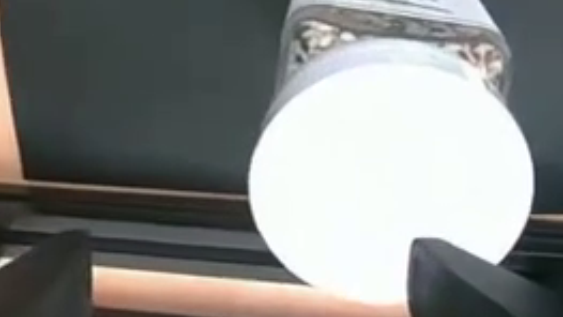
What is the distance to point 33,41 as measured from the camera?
0.22m

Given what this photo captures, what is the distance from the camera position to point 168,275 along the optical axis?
24.4cm

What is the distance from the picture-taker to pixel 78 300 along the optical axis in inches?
3.55

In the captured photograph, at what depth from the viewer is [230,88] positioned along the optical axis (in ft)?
0.73

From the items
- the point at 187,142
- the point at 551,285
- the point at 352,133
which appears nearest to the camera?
the point at 352,133

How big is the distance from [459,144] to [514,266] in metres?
0.12

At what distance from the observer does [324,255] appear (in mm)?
117

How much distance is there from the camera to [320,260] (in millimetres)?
117

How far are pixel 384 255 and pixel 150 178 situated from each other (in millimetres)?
140

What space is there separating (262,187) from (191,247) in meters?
0.13

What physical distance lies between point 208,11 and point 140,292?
10.5cm

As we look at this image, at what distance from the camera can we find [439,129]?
0.11 metres

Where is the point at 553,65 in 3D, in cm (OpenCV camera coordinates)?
(7.7, -2.7, 21.0)

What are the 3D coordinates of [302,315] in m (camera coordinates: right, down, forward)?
(0.006, 0.054, 0.245)

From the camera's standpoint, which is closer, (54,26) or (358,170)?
(358,170)

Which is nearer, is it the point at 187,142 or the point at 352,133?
the point at 352,133

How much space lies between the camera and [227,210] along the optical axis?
237 millimetres

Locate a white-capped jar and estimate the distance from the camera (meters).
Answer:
(390, 118), 0.108 meters
